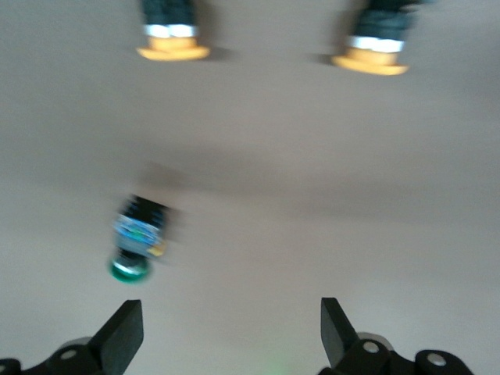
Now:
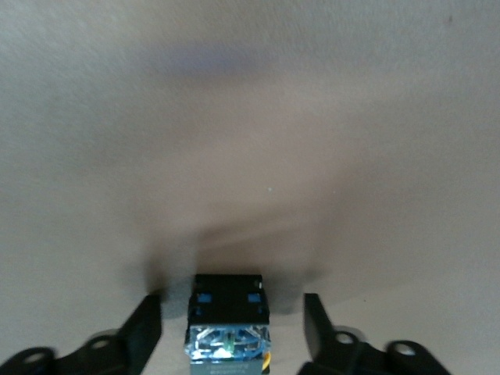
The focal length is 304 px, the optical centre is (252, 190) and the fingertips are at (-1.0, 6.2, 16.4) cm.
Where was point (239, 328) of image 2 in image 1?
[146, 226]
